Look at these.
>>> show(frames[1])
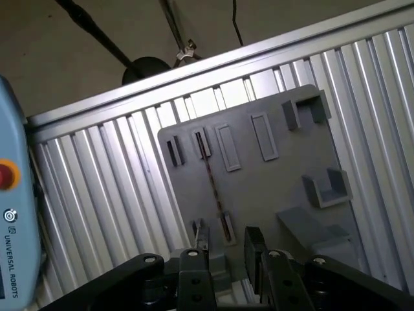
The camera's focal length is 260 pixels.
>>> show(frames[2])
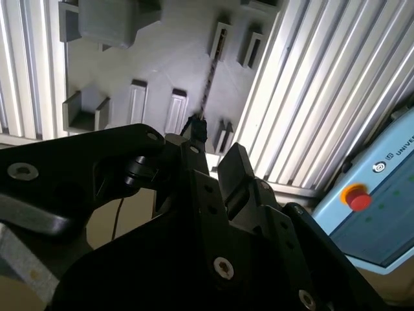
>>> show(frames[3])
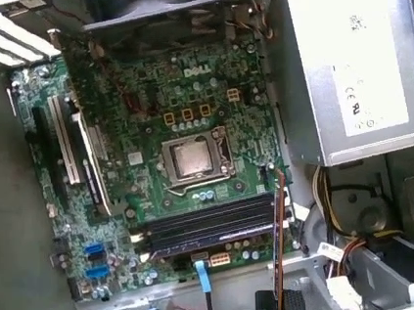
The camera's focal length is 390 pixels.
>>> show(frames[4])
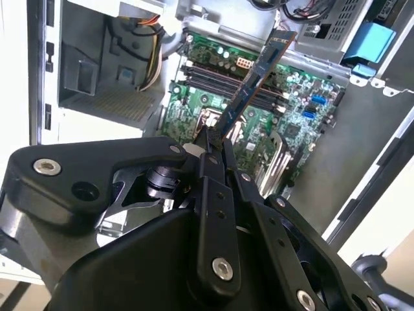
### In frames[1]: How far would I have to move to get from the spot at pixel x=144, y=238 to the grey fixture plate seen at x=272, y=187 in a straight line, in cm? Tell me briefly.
Around 18.0 cm.

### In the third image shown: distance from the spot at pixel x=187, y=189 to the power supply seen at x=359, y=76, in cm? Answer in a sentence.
The distance is about 20.9 cm.

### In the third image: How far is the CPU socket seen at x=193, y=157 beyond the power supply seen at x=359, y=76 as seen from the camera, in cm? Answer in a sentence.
The CPU socket seen at x=193, y=157 is 14.6 cm farther back.

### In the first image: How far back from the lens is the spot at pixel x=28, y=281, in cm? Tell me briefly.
31.0 cm.

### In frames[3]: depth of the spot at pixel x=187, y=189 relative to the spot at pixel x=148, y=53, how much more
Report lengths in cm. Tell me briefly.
5.7 cm, approximately.

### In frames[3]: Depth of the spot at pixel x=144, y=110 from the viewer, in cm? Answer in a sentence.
It's 39.9 cm away.

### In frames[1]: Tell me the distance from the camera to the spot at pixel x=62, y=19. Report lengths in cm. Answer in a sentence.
Its depth is about 109.2 cm.

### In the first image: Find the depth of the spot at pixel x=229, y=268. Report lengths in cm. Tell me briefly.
Roughly 33.2 cm.

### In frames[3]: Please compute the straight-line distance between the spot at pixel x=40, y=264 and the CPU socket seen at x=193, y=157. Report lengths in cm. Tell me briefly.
Straight line: 17.5 cm.

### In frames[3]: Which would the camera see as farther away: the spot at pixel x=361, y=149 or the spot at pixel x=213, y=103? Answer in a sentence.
That's the spot at pixel x=213, y=103.

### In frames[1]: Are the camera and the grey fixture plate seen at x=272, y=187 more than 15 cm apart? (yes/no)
yes

